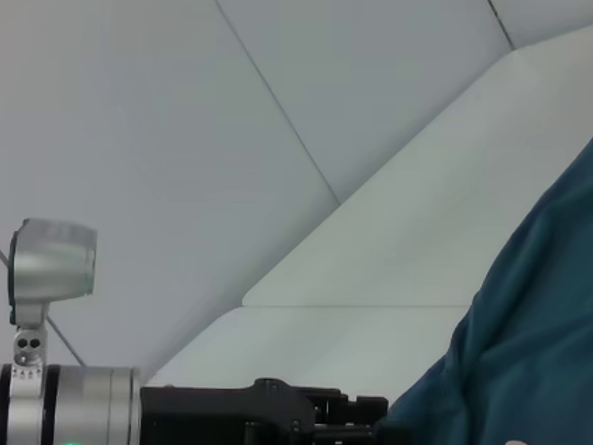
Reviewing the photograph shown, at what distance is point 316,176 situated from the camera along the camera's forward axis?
1095 millimetres

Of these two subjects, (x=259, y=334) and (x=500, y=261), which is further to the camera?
(x=259, y=334)

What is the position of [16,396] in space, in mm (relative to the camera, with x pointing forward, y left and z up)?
(459, 151, -94)

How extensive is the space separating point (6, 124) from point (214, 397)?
1.662 feet

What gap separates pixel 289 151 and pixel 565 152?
360 mm

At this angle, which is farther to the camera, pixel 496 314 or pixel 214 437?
pixel 496 314

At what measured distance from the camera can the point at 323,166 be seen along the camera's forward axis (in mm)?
1100

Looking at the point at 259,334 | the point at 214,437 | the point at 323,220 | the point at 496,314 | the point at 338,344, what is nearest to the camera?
the point at 214,437

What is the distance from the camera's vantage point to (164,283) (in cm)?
97.8

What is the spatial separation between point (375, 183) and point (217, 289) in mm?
247

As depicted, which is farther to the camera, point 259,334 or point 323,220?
point 323,220

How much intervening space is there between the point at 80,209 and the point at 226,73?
0.24 m

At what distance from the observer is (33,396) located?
1.512ft

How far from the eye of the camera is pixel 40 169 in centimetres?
90.6

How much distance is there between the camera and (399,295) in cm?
76.9

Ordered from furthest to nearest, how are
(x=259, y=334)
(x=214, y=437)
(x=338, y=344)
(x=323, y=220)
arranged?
1. (x=323, y=220)
2. (x=259, y=334)
3. (x=338, y=344)
4. (x=214, y=437)

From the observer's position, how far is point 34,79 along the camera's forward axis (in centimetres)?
90.4

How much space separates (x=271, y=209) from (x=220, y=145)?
0.338ft

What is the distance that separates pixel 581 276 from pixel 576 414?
6.05 inches

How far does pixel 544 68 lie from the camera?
110.4 cm

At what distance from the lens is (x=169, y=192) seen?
38.73 inches

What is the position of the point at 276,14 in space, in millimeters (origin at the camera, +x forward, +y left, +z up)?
(1065, 25, 259)

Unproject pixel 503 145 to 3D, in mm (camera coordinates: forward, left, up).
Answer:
(949, -227, 85)
